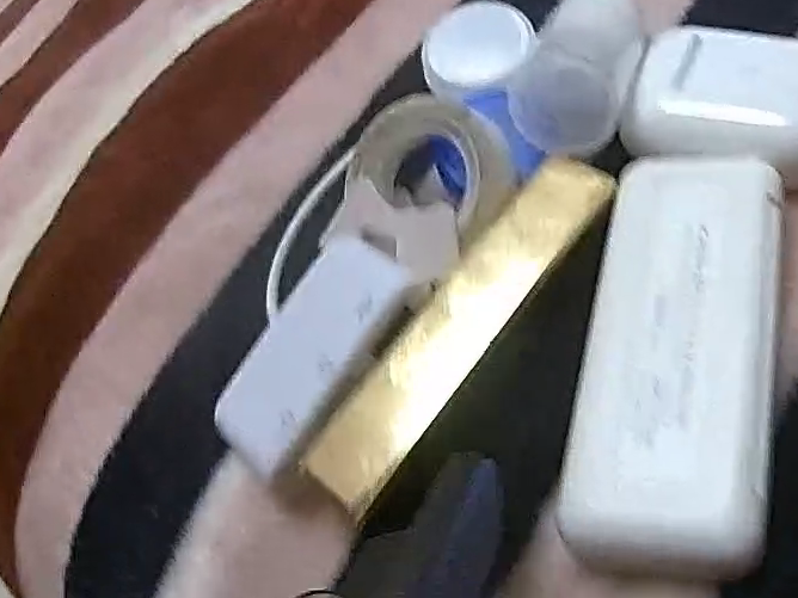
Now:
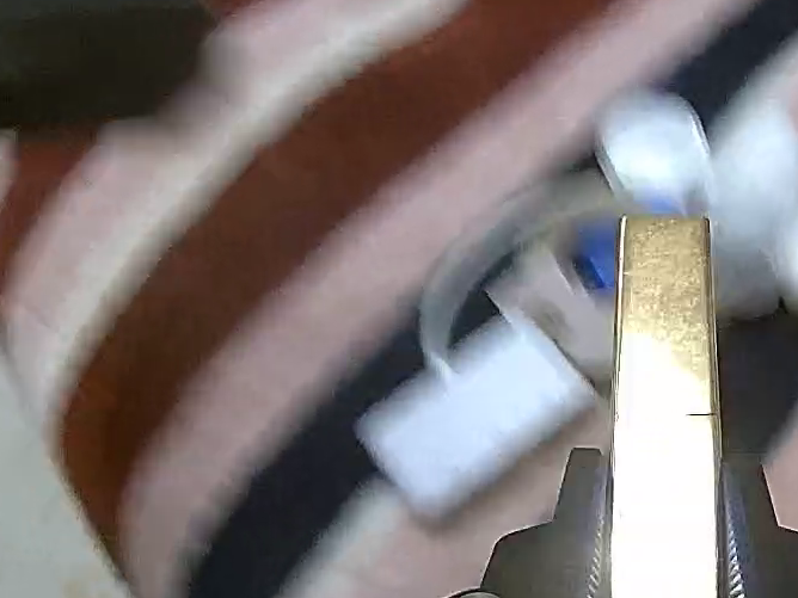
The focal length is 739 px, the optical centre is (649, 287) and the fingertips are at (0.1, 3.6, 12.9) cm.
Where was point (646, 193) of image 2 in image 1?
[472, 91]
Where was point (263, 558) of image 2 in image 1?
[134, 550]
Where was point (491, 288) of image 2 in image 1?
[329, 223]
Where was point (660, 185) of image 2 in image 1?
[486, 81]
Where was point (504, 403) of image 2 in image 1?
[332, 330]
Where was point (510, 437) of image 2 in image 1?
[339, 366]
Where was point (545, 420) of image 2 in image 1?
[370, 336]
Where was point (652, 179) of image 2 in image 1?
[478, 78]
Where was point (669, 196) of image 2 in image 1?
[496, 87]
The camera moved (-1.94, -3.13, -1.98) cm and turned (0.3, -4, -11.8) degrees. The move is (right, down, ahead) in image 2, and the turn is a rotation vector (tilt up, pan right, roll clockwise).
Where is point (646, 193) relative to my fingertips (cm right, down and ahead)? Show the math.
Same point in image 1: (472, 91)
Lens distortion: too large to triangulate
Depth ≈ 19.4 cm
Right of the camera = (x - centre x) * depth / focal length = (646 - 649) * 19.4 / 739 = -0.1 cm
Down from the camera = (y - centre y) * depth / focal length = (193 - 287) * 19.4 / 739 = -2.5 cm
Offset = (right, down, depth) - fingertips = (-0.1, -2.5, 19.4) - (0.1, 3.6, 12.9) = (-0.2, -6.1, 6.5) cm
Between the fingers? no
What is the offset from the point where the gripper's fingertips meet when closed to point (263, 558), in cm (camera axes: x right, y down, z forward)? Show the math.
Same point in image 1: (134, 550)
Lens distortion: too large to triangulate
Depth ≈ 15.8 cm
Right of the camera ≈ -9.7 cm
Down from the camera ≈ 6.8 cm
Offset = (right, down, depth) - fingertips = (-9.7, 6.8, 15.8) - (0.1, 3.6, 12.9) = (-9.8, 3.2, 2.9) cm
Between the fingers? no
